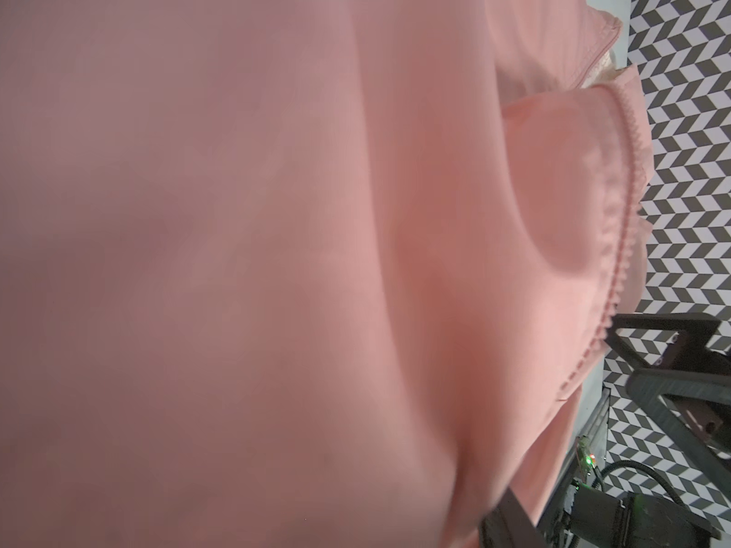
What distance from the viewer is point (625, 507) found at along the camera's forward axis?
0.301m

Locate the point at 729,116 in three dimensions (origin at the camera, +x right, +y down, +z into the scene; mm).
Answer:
(559, -234, 404)

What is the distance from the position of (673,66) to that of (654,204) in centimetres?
20.8

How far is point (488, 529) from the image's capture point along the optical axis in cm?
6.1

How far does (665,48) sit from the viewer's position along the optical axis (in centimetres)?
46.3

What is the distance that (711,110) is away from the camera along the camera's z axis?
421 millimetres

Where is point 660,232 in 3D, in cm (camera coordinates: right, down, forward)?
(52.5, -7.3, 47.5)

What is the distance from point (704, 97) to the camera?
42.7 cm

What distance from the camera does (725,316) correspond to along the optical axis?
40.6 centimetres

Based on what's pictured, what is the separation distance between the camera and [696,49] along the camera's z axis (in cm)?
43.4

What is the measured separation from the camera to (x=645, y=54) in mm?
485

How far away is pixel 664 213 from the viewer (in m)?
0.470

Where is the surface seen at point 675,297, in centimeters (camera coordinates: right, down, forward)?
(54.7, 3.5, 46.0)

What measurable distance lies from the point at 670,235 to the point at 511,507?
25.44 inches
